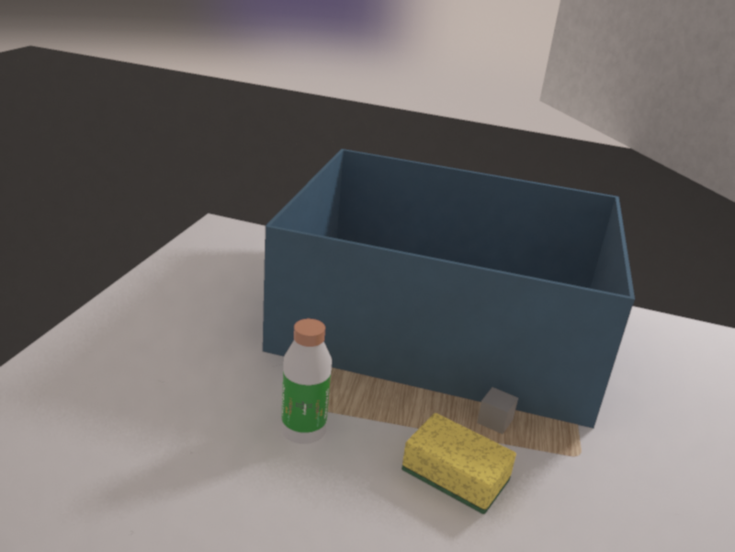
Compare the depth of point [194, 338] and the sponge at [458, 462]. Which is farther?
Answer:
point [194, 338]
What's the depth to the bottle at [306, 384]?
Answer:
692 mm
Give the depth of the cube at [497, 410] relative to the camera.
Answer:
762 mm
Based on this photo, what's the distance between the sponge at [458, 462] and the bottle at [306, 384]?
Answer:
165 mm
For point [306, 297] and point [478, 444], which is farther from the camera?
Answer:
point [306, 297]
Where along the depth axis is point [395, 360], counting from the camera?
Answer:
821 mm
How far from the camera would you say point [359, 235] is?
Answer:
1095 mm
